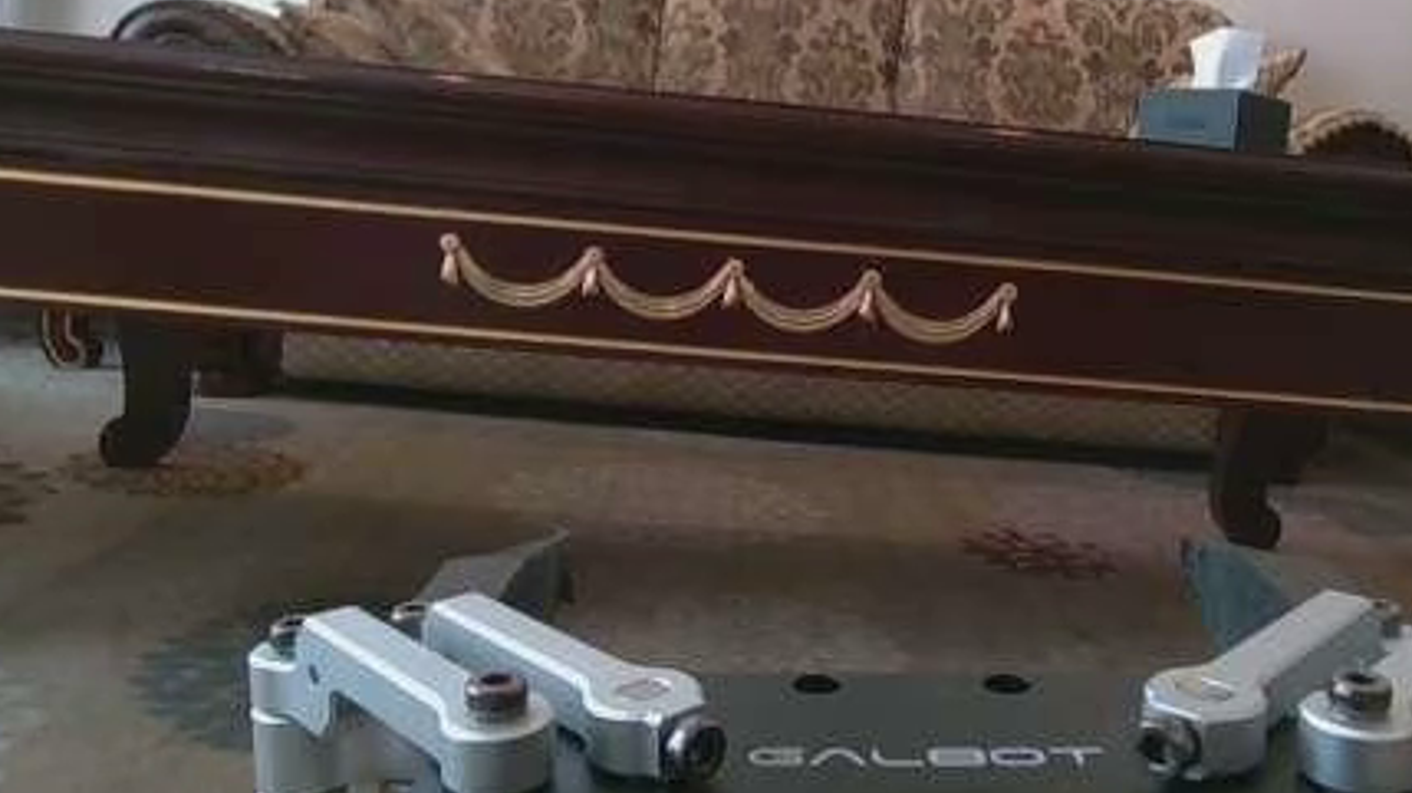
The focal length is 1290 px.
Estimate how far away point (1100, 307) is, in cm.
103.7
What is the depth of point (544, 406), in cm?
223.3
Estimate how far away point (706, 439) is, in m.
2.205
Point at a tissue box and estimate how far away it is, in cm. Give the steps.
Location: (1186, 116)
Edges: (1135, 111), (1289, 125)
Size in the image = sqrt((1289 - 1135)**2 + (125 - 111)**2) = 155 px
Real size ~ 16.1 cm
Depth = focal length * real size / size in the image = 1290 * 16.1 / 155 = 134.0 cm
